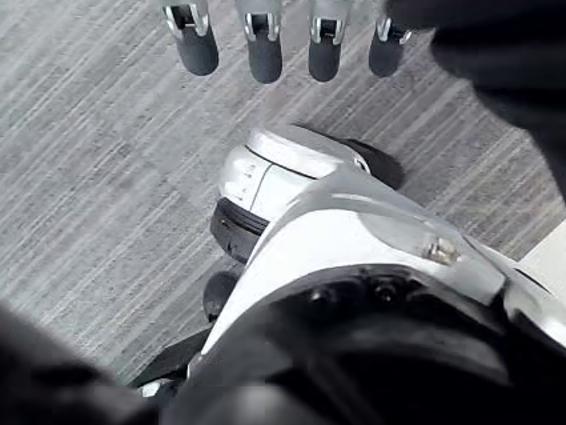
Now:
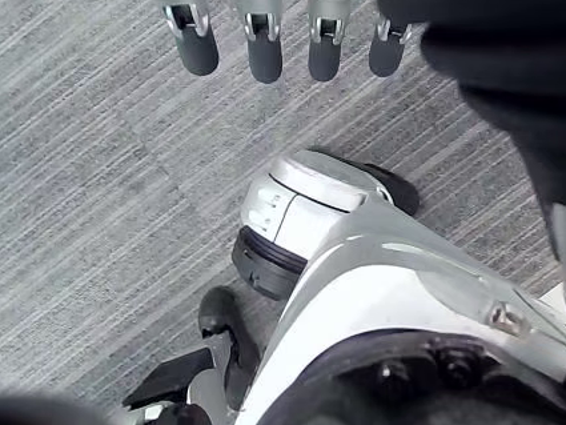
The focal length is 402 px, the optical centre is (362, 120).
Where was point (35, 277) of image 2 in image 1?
[38, 285]
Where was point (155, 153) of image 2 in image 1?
[139, 149]
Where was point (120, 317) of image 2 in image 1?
[127, 313]
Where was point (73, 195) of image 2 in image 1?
[65, 199]
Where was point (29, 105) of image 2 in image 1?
[7, 116]
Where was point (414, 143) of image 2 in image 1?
[395, 109]
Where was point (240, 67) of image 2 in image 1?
hidden
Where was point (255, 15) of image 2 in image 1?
on the gripper
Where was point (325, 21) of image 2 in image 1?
on the gripper
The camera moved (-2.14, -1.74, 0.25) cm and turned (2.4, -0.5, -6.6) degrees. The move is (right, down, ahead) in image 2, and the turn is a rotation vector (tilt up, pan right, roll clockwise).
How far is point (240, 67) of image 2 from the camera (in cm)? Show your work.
Match in image 1: hidden, so can't triangulate
Depth ≈ 54.0 cm
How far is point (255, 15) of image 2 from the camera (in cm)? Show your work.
Match in image 1: it moves with the camera, so can't triangulate
Depth ≈ 16.9 cm
